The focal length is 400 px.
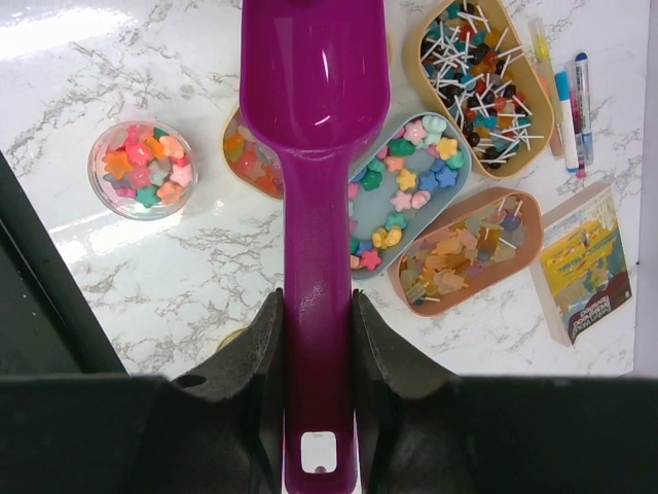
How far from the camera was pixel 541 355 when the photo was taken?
1.983 ft

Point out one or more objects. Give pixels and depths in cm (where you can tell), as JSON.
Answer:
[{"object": "glossy magenta scoop", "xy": [314, 94], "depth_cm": 16.1}, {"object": "clear round cup", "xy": [95, 186]}]

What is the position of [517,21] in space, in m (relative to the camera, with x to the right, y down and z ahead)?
(0.207, -0.246, 0.432)

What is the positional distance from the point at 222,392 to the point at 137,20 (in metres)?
0.386

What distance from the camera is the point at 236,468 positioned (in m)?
0.062

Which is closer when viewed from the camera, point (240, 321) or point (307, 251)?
point (307, 251)

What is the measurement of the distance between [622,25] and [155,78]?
0.523 meters

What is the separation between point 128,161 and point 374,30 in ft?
0.877

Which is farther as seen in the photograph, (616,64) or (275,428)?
(616,64)

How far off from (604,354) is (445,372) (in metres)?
0.721

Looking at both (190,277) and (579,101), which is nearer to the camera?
(190,277)

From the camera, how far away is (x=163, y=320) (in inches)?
17.10

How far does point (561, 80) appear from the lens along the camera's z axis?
1.503 feet

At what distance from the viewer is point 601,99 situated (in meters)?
0.491

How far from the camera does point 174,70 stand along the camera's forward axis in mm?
363

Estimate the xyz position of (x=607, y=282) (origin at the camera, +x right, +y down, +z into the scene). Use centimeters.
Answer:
(39.3, 4.8, 55.9)

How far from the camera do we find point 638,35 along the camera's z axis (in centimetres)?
47.6

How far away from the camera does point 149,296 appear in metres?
0.423
